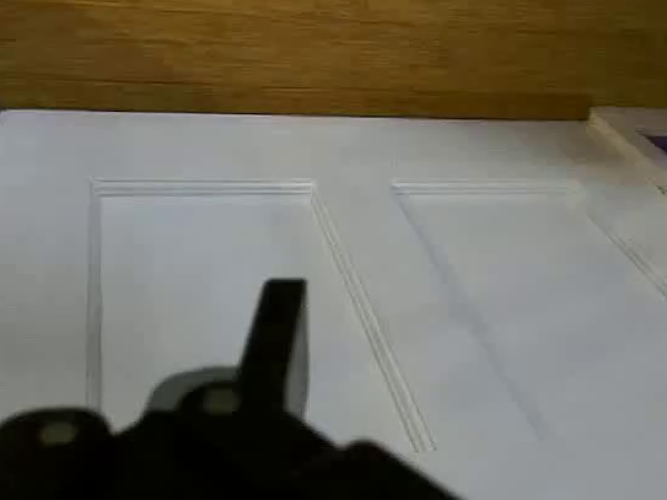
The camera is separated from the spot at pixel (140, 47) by 71.5 cm.
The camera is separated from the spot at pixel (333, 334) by 52.4 cm.
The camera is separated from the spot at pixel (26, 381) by 45.6 cm.
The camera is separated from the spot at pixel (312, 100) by 77.3 cm.
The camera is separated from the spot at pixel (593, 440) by 47.3 cm.
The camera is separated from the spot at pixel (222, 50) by 73.1 cm.
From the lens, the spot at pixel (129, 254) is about 56.7 cm away.
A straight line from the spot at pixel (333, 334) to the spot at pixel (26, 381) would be 16.7 cm long.
